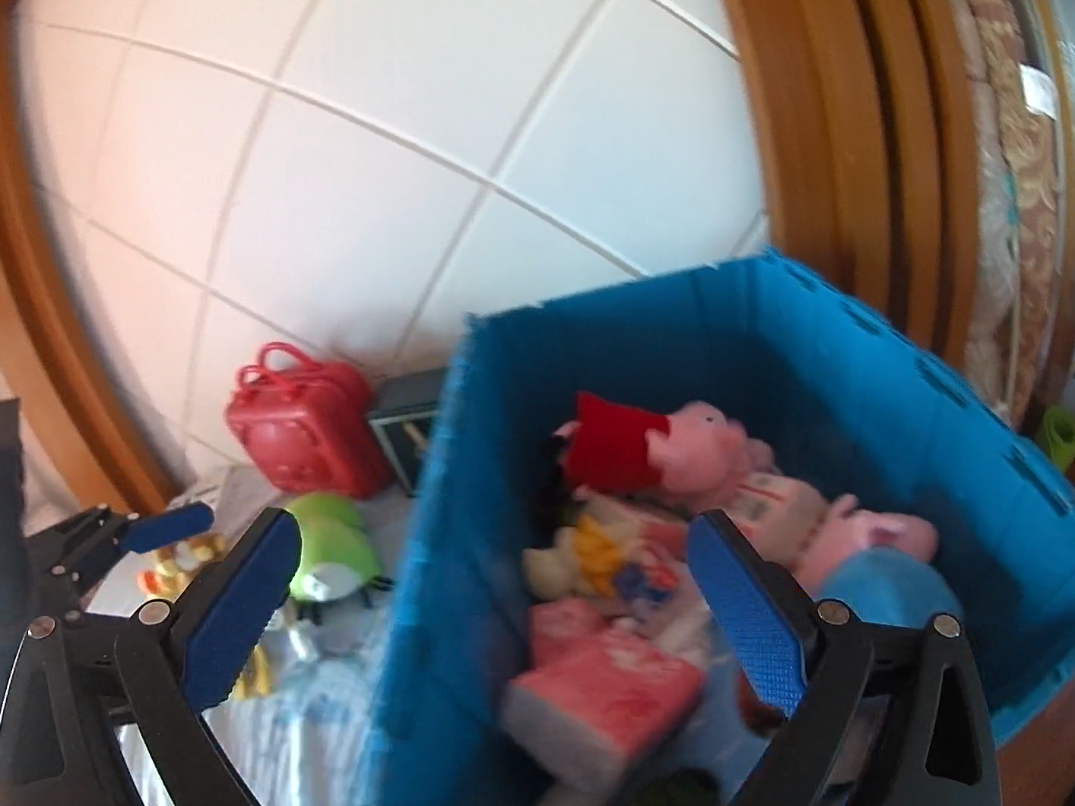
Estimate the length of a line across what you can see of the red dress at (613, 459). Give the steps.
Real size ≈ 9.1 cm
Opposite edges: (604, 492), (628, 406)
Size in the image = √((628 − 604)² + (492 − 406)²) = 89 px
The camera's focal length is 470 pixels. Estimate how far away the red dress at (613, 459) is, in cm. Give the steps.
Distance = focal length × real size ÷ size in the image = 470 × 9.1 ÷ 89 = 48.1 cm
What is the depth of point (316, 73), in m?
0.61
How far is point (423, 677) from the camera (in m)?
0.19
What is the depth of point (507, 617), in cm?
32.2
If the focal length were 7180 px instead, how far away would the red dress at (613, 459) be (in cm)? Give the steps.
Distance = focal length × real size ÷ size in the image = 7180 × 9.1 ÷ 89 = 734.1 cm
